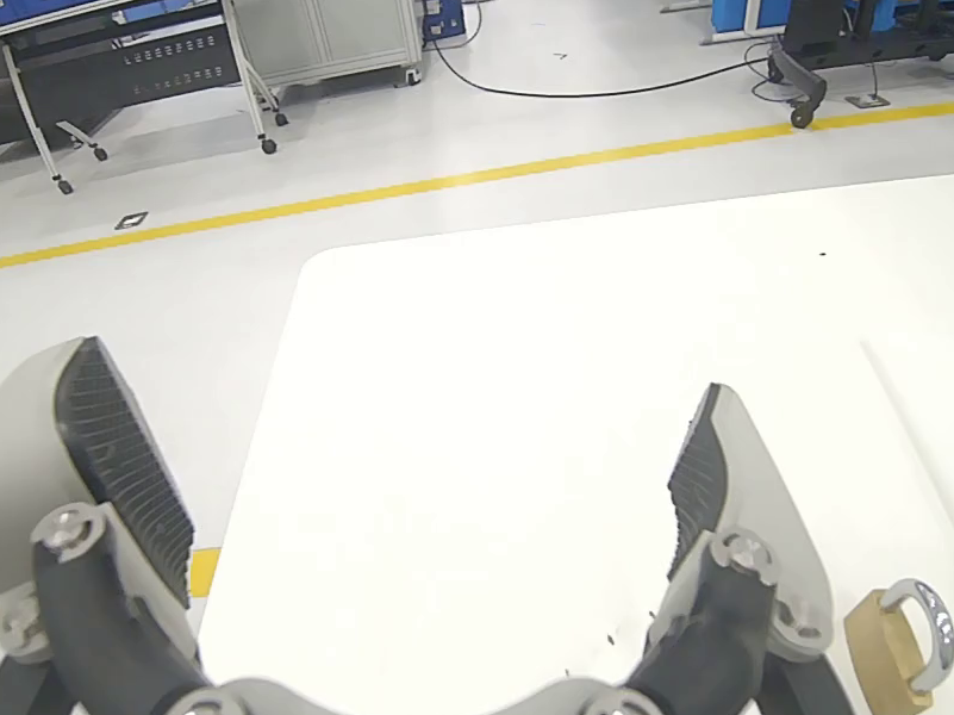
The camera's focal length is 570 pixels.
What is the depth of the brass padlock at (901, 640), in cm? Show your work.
Real size ~ 4.4 cm
Edge pixels: (883, 591), (927, 708)
Size in pixels = sqrt((927 - 883)**2 + (708 - 591)**2) = 125 px
Depth = focal length * real size / size in pixels = 570 * 4.4 / 125 = 20.1 cm
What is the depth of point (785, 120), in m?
2.15
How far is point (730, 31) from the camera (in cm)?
299.4
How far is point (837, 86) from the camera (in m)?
2.25
